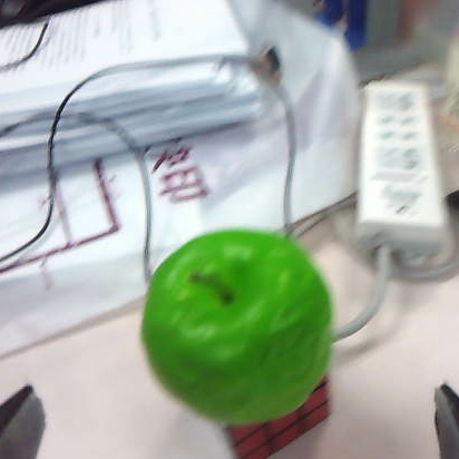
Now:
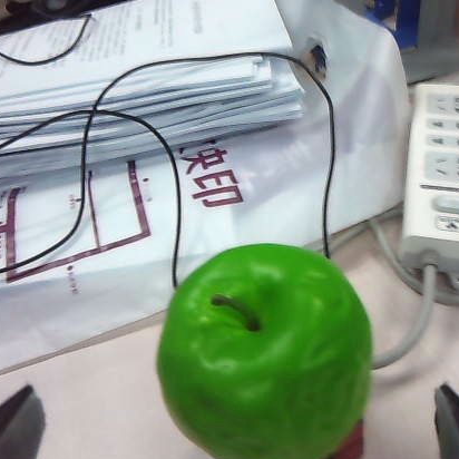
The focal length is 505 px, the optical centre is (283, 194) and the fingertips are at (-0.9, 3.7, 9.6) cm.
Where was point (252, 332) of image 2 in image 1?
[227, 303]
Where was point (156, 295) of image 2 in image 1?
[129, 285]
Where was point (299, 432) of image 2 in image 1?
[271, 385]
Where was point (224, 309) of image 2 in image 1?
[200, 285]
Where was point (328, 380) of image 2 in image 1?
[294, 339]
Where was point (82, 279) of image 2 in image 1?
[56, 274]
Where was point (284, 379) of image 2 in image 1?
[257, 340]
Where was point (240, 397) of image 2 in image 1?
[219, 357]
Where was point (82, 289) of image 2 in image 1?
[56, 283]
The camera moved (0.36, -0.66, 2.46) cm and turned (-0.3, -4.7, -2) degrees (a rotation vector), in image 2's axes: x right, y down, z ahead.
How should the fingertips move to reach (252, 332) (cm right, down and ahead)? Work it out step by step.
In image 1: (227, 303)
Lens distortion: small
Corrected for the turn = (227, 303) rotated by (0.3, 4.7, 2) degrees = (265, 298)
Disparity in y = 298 − 332 = -34 px
Pixels from centre = 298 − 194 = 104 px
Depth = (focal length × move down − pixels from centre × move ahead) / disparity = (505 × (-0.66) − 104 × 2.46) / (-34) = (-333.3 − 255.84) / (-34) = -589.14 / (-34) = 17.3 cm
Right of the camera = (x − centre x) × depth / focal length = (252 − 283) × 17.3 / 505 = -1.1 cm
Down from the camera = (y − centre y) × depth / focal length = (332 − 194) × 17.3 / 505 = 4.7 cm
Offset = (right, down, depth) − fingertips = (-1.1, 4.7, 17.3) − (-0.9, 3.7, 9.6) = (-0.2, 1.0, 7.7) cm
Would the fingertips close on that exact spot? no
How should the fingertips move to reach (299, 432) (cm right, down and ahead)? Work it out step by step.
In image 1: (271, 385)
Lens distortion: small
Corrected for the turn = (271, 385) rotated by (0.3, 4.7, 2) degrees = (306, 382)
Disparity in y = 382 − 432 = -50 px
Pixels from centre = 382 − 194 = 188 px
Depth = (focal length × move down − pixels from centre × move ahead) / disparity = (505 × (-0.66) − 188 × 2.46) / (-50) = (-333.3 − 462.48) / (-50) = -795.78 / (-50) = 15.9 cm
Right of the camera = (x − centre x) × depth / focal length = (299 − 283) × 15.9 / 505 = 0.5 cm
Down from the camera = (y − centre y) × depth / focal length = (432 − 194) × 15.9 / 505 = 7.5 cm
Offset = (right, down, depth) − fingertips = (0.5, 7.5, 15.9) − (-0.9, 3.7, 9.6) = (1.4, 3.8, 6.3) cm
Would the fingertips close on that exact spot? no
